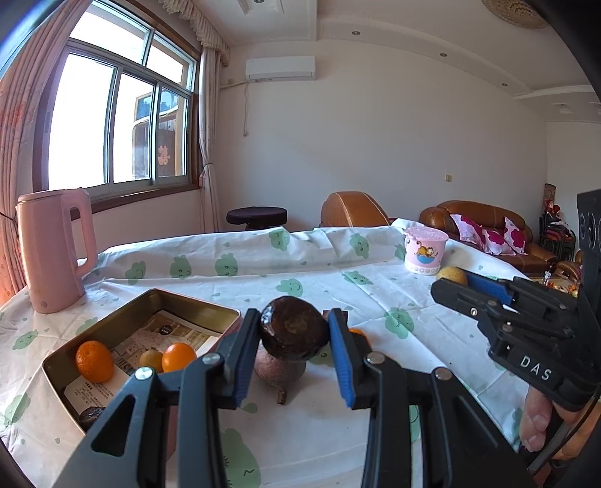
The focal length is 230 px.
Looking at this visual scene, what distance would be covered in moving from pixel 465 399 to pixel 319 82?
2.870 metres

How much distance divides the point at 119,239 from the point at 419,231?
5.124 feet

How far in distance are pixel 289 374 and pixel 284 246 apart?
1.045ft

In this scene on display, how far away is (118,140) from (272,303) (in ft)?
5.766

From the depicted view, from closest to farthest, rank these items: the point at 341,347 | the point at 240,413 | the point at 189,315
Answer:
1. the point at 341,347
2. the point at 240,413
3. the point at 189,315

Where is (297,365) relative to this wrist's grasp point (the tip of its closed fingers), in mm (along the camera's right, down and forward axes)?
(3, 57, 49)

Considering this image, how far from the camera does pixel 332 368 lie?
0.700 ft

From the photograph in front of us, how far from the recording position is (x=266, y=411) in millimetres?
163

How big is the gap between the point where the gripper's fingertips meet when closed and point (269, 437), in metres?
0.108

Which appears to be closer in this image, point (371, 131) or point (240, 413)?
point (240, 413)

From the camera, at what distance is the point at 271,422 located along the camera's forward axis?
0.152 metres

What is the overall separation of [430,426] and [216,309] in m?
0.236

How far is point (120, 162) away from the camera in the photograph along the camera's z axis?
1.168m

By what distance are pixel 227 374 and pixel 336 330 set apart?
5.2 centimetres

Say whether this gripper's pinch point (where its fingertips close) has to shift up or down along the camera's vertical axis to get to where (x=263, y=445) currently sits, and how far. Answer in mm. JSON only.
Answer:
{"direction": "down", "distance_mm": 109}

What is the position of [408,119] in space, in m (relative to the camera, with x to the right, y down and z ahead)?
(1.349, -1.625, 2.105)

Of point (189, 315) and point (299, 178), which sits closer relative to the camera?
point (189, 315)

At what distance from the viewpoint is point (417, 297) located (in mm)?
345

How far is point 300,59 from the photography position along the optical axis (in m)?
1.865

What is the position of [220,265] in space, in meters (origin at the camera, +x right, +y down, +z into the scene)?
(-0.140, 0.016, 0.422)

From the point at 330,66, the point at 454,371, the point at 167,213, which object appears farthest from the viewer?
the point at 330,66

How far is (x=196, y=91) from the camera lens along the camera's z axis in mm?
1804

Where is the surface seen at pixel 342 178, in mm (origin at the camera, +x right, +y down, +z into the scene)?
(545, -878, 2429)

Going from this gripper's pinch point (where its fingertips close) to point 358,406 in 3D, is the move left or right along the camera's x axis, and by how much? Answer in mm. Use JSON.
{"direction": "right", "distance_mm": 22}

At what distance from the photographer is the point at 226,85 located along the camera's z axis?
208.7 centimetres

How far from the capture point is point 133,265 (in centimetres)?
37.9

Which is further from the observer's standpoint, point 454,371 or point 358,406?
point 454,371
